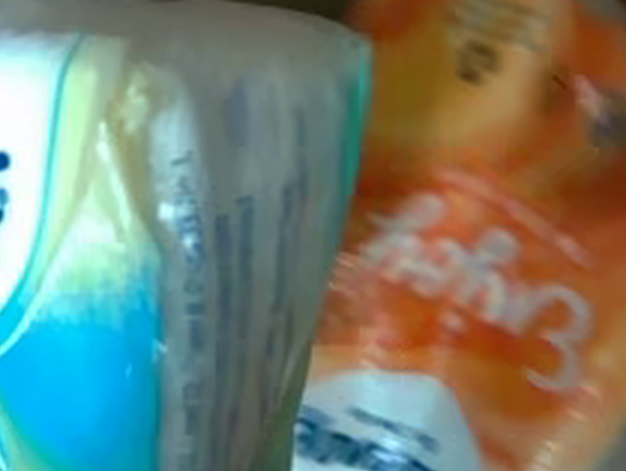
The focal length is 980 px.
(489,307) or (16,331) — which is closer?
(16,331)

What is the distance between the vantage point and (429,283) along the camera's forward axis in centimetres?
11.9

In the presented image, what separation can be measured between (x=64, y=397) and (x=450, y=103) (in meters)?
0.06

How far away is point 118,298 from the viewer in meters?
0.07

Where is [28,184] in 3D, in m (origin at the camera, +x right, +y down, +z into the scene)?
(-0.020, -0.004, 0.067)

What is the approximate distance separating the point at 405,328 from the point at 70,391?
0.06 meters

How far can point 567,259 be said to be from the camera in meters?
0.11

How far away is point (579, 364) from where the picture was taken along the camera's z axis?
0.386ft

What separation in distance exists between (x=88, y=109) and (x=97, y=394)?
21 millimetres

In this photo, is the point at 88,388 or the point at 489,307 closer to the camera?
the point at 88,388

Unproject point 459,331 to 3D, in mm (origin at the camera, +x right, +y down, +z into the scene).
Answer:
(17, 12, 120)

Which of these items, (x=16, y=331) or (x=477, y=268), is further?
(x=477, y=268)

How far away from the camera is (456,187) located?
115 millimetres

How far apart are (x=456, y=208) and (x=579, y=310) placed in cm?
1.8

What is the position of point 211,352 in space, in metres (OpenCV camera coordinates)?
(-0.008, 0.009, 0.074)

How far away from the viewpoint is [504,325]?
0.12m

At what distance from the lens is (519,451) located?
0.404 feet

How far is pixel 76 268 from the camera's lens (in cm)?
6.8

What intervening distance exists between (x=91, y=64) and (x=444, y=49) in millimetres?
57

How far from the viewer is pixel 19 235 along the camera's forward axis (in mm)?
68
